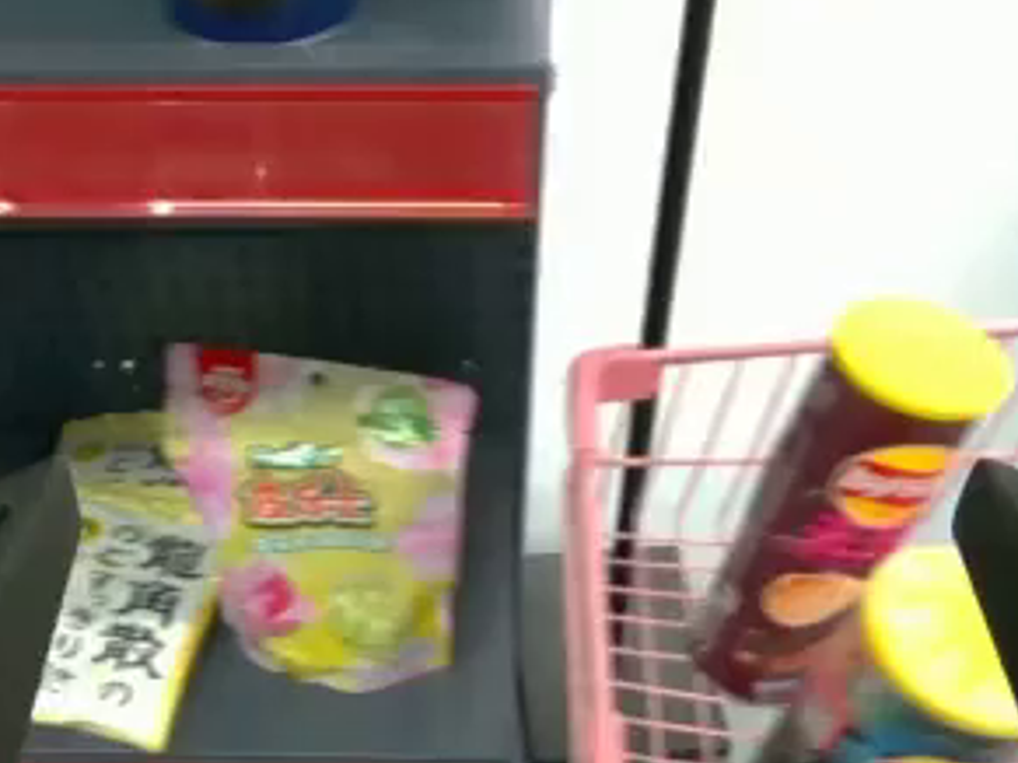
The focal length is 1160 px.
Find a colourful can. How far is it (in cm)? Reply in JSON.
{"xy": [911, 379], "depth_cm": 44.1}
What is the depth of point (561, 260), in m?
1.774
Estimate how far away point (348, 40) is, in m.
0.363
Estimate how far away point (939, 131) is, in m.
2.139
